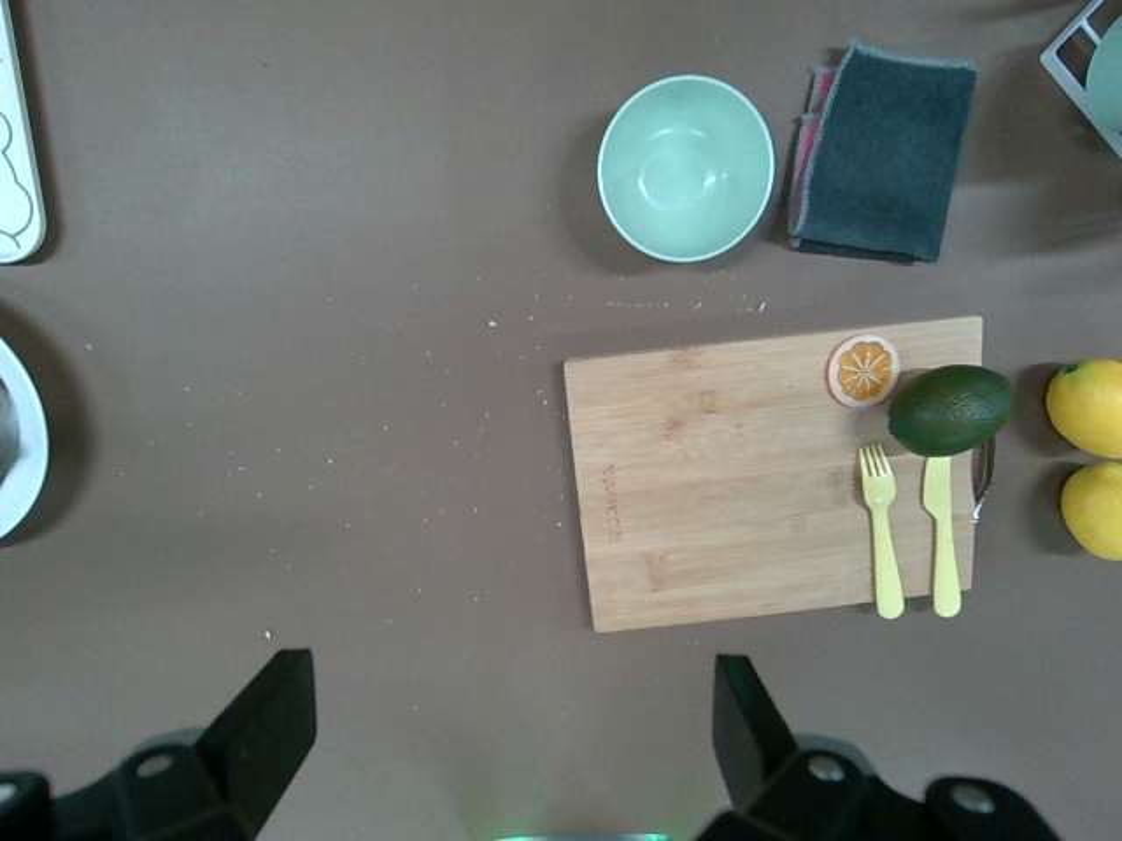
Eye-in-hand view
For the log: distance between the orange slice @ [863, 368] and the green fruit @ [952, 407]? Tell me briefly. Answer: approx 2.8 inches
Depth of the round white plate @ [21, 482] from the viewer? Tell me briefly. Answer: Roughly 20.7 inches.
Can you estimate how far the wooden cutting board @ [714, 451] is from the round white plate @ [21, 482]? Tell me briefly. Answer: 21.5 inches
